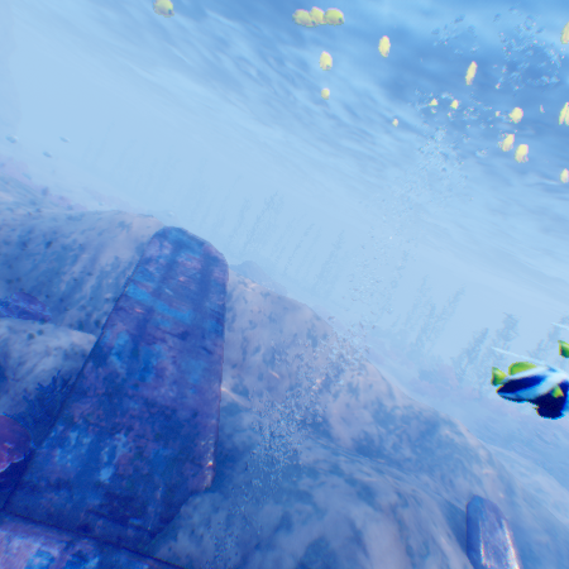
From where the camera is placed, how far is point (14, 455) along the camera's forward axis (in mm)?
5435

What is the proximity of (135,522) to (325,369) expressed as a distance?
5.83 meters

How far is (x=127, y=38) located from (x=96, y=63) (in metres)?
23.6

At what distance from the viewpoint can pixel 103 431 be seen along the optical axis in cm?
602

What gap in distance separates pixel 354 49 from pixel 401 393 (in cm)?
1346

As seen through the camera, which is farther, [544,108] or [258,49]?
[258,49]

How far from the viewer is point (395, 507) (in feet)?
20.3

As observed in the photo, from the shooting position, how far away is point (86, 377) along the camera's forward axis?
6319mm

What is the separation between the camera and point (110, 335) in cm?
687

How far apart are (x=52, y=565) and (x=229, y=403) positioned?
4.43 metres

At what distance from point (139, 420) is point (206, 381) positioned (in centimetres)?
135

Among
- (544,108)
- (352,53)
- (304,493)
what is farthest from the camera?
(352,53)

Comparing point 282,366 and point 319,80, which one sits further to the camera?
point 319,80

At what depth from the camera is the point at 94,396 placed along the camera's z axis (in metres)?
6.23

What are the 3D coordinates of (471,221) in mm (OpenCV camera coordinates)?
(15425, -5248, 34315)

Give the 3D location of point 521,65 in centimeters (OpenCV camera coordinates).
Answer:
(717, -668, 1248)

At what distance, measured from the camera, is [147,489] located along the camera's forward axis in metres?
5.90

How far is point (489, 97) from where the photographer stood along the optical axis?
1503 cm

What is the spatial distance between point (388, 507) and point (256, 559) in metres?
2.06

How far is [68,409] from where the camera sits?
5961 millimetres

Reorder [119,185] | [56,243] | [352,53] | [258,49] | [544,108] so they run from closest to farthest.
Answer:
[56,243] < [544,108] < [352,53] < [258,49] < [119,185]

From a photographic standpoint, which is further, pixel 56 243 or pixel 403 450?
pixel 56 243

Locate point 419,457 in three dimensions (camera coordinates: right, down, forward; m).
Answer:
(3.04, 3.92, 9.47)
